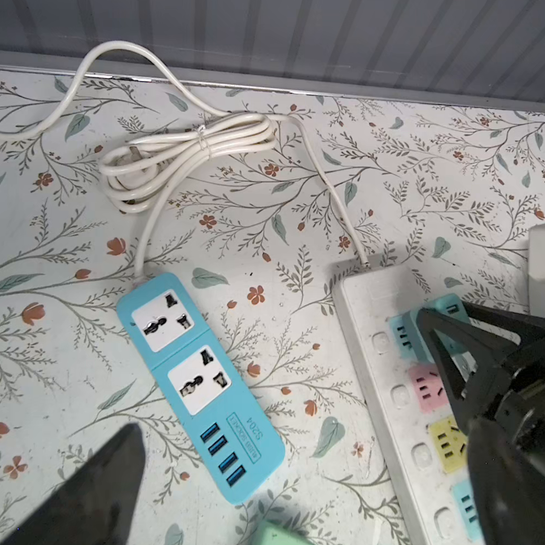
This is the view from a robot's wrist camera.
(1) With respect to the picture, does the blue USB block at x=215, y=406 head down or up to reach the green plug?
a) down b) up
Solution: a
(2) Based on the image, should the gripper go right or left to steer clear of the green plug?
a) left b) right
Solution: b
(3) Is a rightward move of the blue USB block at x=215, y=406 required to bring it in line with the stationary gripper?
a) No b) Yes
Solution: b
